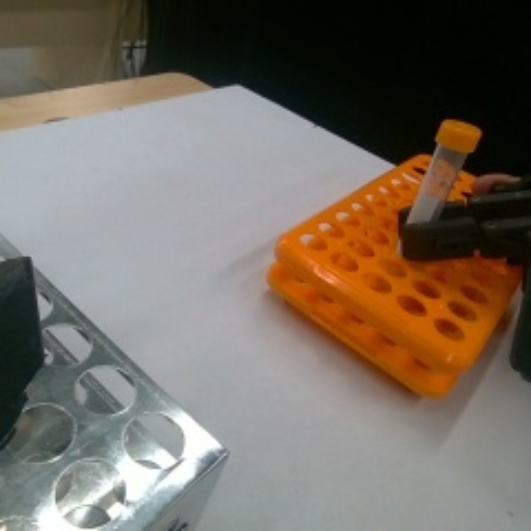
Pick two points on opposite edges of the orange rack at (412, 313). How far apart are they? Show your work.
Actual size ≈ 12.8 cm
Opposite edges: (332, 206), (482, 343)
Size in the image = √((482 − 332)² + (343 − 206)²) = 203 px
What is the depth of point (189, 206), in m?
0.382
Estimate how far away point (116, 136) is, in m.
0.450
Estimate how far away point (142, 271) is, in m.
0.313
